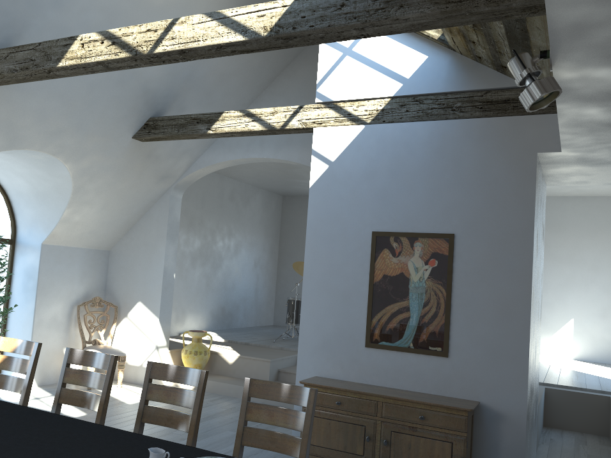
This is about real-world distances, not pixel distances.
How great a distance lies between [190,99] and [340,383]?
3736 mm

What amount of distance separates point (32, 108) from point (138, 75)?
109 cm

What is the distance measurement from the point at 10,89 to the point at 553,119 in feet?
15.5

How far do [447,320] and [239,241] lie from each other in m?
7.06

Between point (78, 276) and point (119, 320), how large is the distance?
85cm

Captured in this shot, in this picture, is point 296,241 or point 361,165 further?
point 296,241

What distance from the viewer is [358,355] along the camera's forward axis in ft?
16.8

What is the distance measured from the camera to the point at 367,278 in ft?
16.9

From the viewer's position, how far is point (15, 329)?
7218 mm

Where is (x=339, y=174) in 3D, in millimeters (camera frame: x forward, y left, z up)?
(5388, -324, 515)

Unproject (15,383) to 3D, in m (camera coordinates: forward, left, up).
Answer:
(4.15, 2.14, -1.14)

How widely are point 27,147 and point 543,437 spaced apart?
6456 mm

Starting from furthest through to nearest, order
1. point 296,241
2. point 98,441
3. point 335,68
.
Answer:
point 296,241 → point 335,68 → point 98,441

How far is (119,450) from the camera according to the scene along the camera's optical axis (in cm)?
267

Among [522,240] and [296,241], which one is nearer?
[522,240]

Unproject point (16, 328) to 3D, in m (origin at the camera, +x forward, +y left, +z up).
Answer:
(7.20, 3.70, -1.28)

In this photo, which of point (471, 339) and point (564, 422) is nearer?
point (471, 339)

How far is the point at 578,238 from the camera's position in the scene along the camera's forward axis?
1028 cm

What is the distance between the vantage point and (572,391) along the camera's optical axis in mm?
6931

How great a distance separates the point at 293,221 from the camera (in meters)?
12.8

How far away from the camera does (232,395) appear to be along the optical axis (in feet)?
24.2

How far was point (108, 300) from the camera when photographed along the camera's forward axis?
8135 millimetres

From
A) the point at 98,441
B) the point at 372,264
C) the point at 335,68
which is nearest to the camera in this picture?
the point at 98,441
